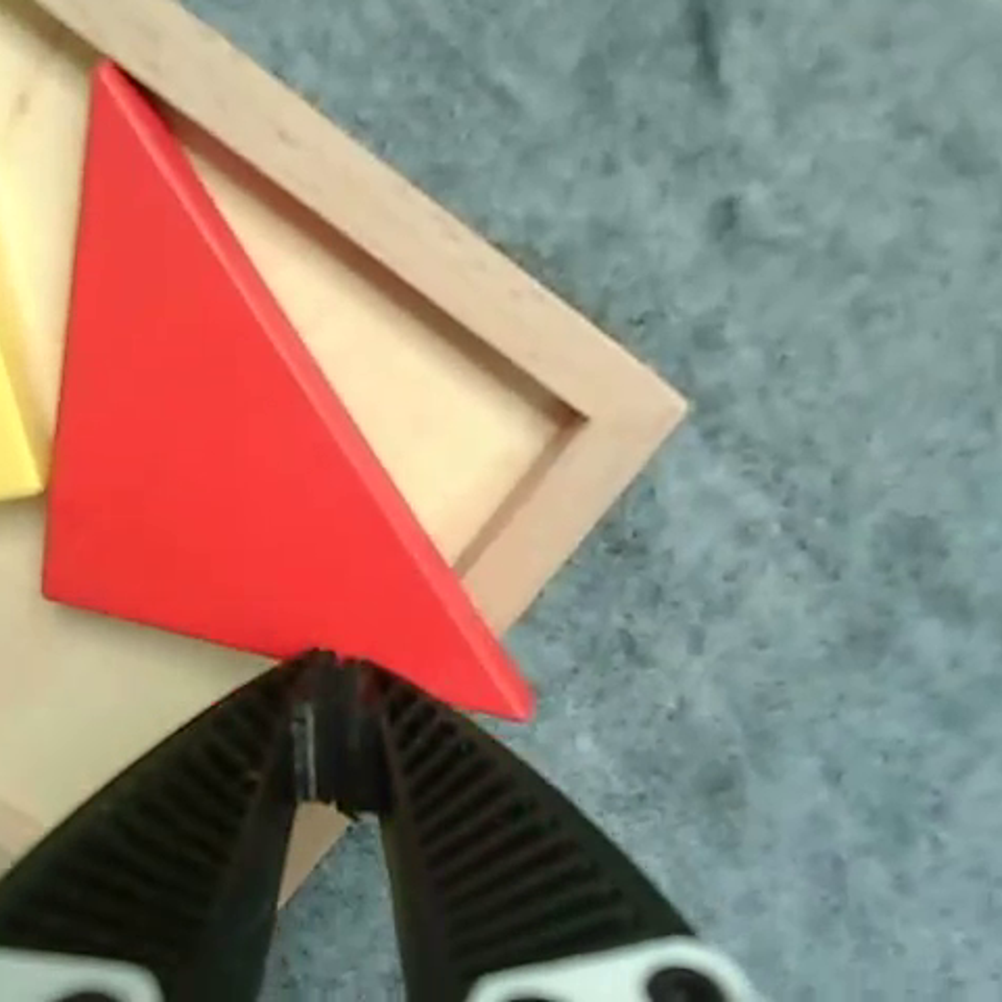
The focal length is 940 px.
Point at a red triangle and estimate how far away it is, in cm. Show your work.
Position in the image: (226, 512)
Edges: (45, 564), (326, 383)
Apparent size = sqrt((326 - 45)^2 + (564 - 383)^2) = 334 px
True size: about 4.6 cm
Distance = focal length * true size / apparent size = 940 * 4.6 / 334 = 12.9 cm
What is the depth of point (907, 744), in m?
0.14
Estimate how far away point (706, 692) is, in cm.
14.1
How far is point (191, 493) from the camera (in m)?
0.12
